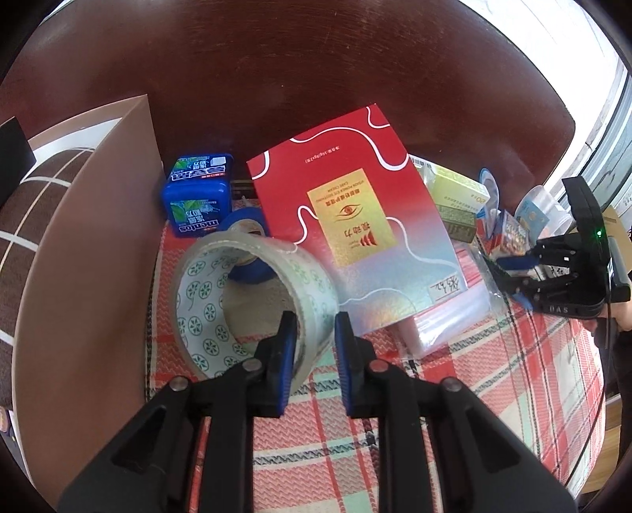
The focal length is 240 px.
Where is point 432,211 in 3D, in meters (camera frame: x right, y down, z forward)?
(0.065, -0.027, 0.124)

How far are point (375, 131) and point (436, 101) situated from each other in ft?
0.330

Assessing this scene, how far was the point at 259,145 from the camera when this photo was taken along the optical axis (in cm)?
18.4

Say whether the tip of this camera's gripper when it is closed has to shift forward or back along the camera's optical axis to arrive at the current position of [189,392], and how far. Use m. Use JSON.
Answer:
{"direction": "back", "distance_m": 0.068}

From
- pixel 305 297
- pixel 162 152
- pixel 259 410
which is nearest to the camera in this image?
pixel 259 410

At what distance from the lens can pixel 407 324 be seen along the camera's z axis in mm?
162

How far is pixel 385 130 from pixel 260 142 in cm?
10.4

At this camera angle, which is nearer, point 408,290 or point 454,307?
point 408,290

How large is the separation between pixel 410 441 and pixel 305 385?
113mm

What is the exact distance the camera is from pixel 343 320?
4.38 inches

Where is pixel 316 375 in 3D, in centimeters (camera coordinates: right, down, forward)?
(0.0, 7.9, 15.1)

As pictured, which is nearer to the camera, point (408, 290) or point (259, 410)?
point (259, 410)

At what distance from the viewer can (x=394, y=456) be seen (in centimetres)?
4.2

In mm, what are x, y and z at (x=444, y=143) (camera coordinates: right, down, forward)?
(132, -119, 205)

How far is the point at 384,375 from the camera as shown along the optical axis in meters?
0.073

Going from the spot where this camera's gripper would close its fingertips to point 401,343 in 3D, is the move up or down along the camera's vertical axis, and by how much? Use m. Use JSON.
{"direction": "down", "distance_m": 0.031}

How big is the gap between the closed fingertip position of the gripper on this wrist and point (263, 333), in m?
0.047

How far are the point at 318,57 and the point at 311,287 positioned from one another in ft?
0.518

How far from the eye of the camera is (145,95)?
0.113m

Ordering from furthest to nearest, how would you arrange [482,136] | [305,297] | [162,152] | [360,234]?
[482,136], [162,152], [360,234], [305,297]

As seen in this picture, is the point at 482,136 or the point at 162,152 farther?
the point at 482,136

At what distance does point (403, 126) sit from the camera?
7.36 inches

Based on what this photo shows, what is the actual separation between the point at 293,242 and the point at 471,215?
0.539 ft

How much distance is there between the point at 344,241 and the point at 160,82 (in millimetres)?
178

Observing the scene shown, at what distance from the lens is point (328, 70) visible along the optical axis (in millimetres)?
139

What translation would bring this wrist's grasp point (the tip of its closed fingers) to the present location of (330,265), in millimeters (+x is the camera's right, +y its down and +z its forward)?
(8, -31, 4)

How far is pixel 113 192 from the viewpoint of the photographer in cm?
9.9
